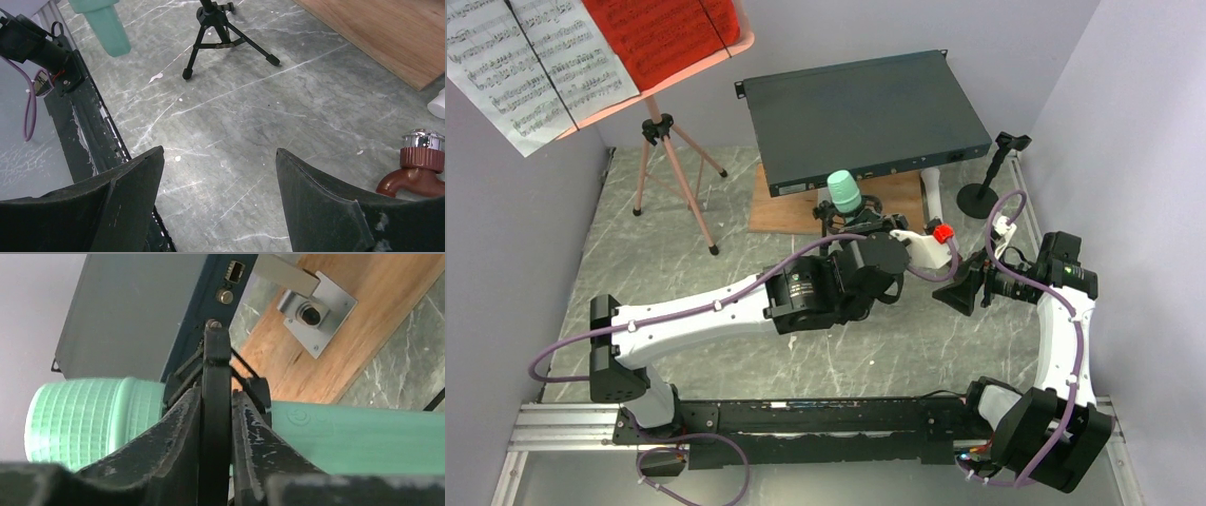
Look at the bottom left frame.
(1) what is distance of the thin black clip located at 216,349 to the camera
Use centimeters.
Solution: Estimated at 14.1 centimeters.
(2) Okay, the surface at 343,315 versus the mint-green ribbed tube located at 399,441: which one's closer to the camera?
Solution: The mint-green ribbed tube located at 399,441 is nearer the lens.
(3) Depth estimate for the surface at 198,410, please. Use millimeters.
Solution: It's 126 millimeters away.
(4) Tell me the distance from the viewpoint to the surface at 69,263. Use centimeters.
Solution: The depth is 57.4 centimeters.
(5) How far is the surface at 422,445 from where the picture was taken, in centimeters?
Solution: Estimated at 18.0 centimeters.
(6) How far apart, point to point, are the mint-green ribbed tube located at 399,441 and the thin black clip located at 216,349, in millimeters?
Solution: About 98 millimeters.
